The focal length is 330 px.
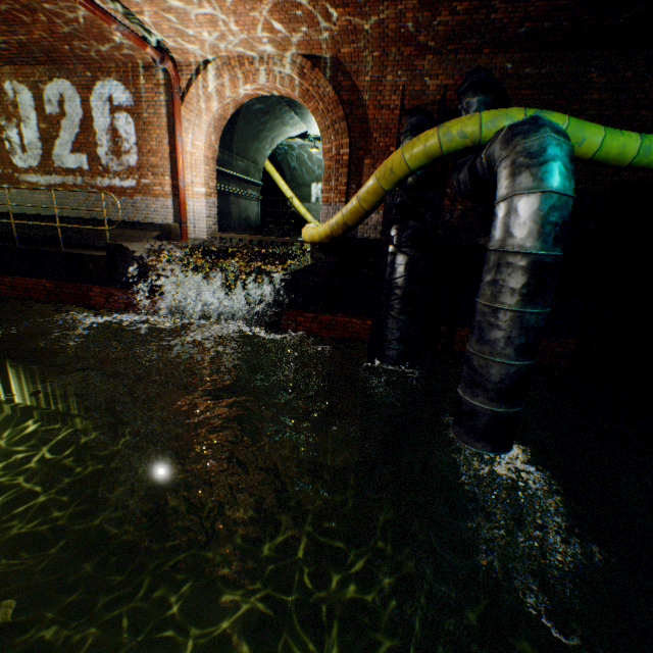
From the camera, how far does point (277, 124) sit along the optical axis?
11.9 meters

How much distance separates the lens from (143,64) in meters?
8.04

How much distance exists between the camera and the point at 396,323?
5180mm

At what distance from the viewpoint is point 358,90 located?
7262 millimetres

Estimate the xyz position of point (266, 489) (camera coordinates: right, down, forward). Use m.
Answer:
(-1.31, 3.57, 7.16)

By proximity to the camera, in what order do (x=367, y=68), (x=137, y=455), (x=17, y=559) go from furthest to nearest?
(x=137, y=455)
(x=367, y=68)
(x=17, y=559)

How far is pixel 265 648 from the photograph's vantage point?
480cm

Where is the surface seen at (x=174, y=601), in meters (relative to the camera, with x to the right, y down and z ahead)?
(-2.45, 4.45, 5.29)

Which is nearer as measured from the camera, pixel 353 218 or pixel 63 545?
pixel 353 218

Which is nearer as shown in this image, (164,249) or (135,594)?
(135,594)

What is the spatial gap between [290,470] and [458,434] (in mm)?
5039

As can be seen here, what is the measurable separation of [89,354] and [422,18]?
33.1 ft

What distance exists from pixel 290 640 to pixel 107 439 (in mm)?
6173

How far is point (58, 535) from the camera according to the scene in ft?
20.6

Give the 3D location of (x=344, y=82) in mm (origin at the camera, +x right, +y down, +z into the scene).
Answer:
(398, -5444, 7273)

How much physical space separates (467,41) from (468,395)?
7.08 metres

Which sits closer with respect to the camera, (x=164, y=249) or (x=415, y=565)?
(x=415, y=565)

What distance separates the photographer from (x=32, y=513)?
6664 mm

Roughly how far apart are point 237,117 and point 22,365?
9.20 meters

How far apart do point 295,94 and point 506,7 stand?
4.29m

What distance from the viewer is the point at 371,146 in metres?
7.51

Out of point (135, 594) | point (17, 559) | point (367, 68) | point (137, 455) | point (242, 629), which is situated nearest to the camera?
point (242, 629)

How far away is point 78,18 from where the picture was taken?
683 cm
